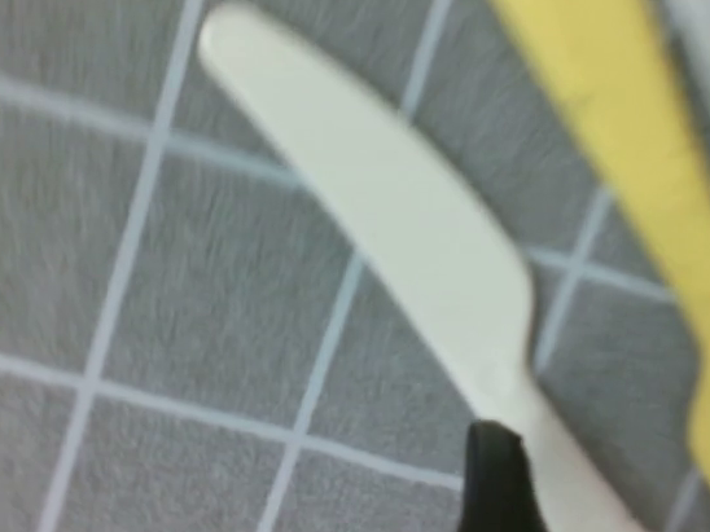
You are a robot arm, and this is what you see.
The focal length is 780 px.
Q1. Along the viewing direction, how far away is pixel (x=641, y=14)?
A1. about 0.132 metres

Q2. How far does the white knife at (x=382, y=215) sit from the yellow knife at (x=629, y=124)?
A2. about 0.045 metres

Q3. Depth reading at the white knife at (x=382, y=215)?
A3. about 0.138 metres

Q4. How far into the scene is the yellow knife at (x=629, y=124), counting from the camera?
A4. about 0.136 metres

